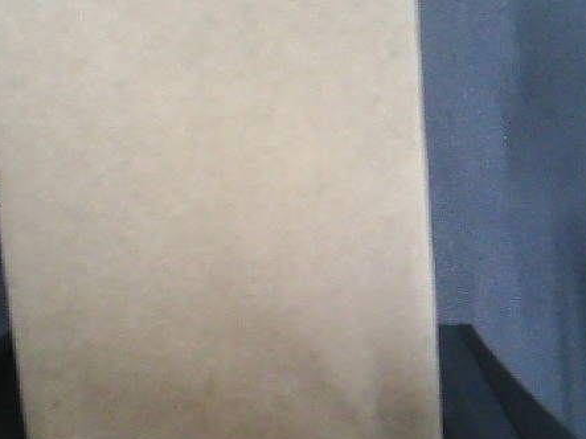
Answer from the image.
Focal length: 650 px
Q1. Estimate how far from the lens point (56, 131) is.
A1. Approximately 7.2 cm.

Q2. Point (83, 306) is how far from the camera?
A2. It's roughly 7.4 cm from the lens.

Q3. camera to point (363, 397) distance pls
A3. Roughly 7.7 cm.

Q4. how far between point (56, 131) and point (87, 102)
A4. 0.5 cm or so.

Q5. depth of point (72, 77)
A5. 7.1 cm, roughly.

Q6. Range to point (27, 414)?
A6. Depth: 7.6 cm.

